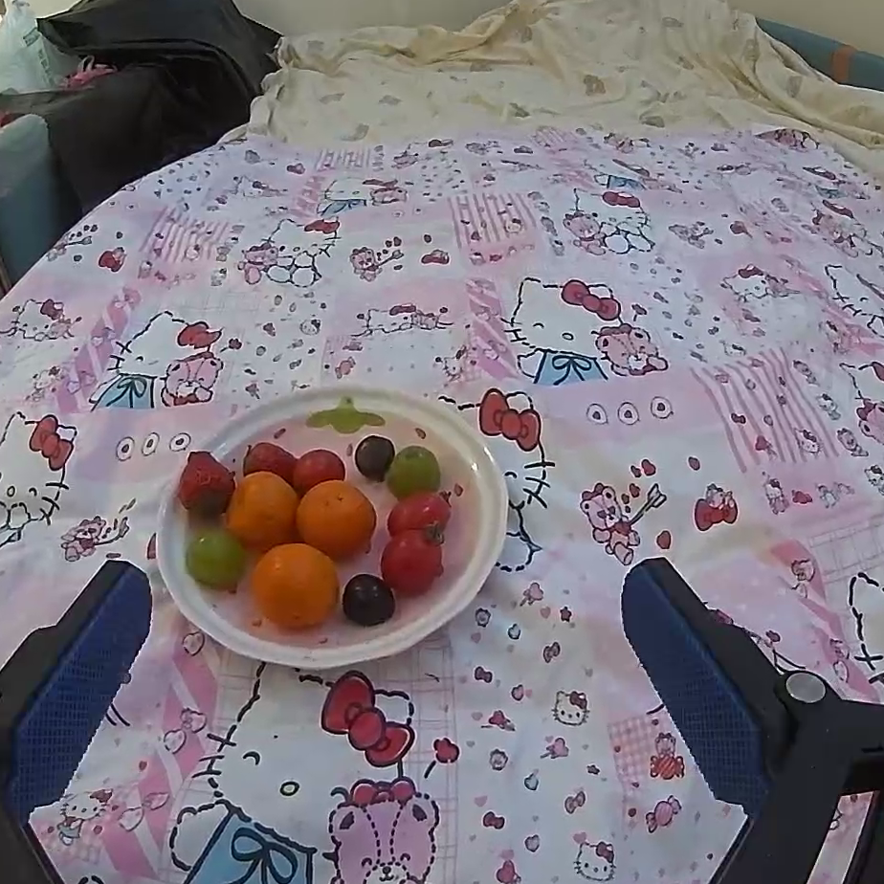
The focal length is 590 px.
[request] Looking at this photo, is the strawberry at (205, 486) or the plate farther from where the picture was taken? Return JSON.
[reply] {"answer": "plate"}
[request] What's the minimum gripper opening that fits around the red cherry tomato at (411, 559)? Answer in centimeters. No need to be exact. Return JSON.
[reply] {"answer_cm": 3}
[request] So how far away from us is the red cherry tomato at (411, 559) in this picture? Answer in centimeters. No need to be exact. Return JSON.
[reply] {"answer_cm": 29}
